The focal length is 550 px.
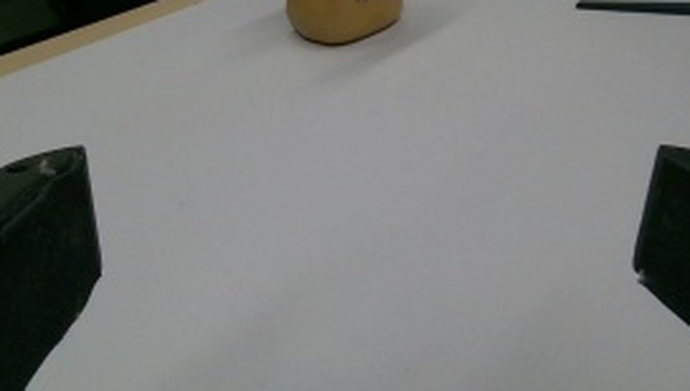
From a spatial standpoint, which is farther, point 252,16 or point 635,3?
point 252,16

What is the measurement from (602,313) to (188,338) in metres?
0.143

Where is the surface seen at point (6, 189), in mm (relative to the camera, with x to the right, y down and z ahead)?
(-46, -1, 73)

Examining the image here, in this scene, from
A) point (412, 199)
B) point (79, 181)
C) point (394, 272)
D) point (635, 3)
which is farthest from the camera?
point (635, 3)

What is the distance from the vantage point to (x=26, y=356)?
0.231 feet

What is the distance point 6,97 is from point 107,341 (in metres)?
0.243

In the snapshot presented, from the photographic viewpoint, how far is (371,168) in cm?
26.5

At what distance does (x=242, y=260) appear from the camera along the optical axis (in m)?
0.223

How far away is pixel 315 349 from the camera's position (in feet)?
0.617

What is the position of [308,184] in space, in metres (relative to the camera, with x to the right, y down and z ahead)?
(-0.018, -0.006, 0.259)

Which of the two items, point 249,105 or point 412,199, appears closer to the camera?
point 412,199

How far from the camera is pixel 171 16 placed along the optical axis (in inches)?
17.63

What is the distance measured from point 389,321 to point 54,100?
10.73 inches

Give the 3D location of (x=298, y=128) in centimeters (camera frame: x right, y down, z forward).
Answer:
(-2.6, -3.7, 29.8)

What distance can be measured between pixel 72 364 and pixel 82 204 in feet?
0.433

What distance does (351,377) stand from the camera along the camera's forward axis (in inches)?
7.06

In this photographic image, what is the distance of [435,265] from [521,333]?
0.134 feet

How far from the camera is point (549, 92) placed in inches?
12.09

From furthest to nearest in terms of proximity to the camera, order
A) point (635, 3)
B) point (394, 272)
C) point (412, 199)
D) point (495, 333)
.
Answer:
point (635, 3) → point (412, 199) → point (394, 272) → point (495, 333)

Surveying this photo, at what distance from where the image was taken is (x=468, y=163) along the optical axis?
0.262m

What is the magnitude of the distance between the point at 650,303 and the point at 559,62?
185 mm

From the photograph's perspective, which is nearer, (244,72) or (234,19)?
(244,72)

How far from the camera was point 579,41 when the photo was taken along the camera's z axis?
35.4 centimetres
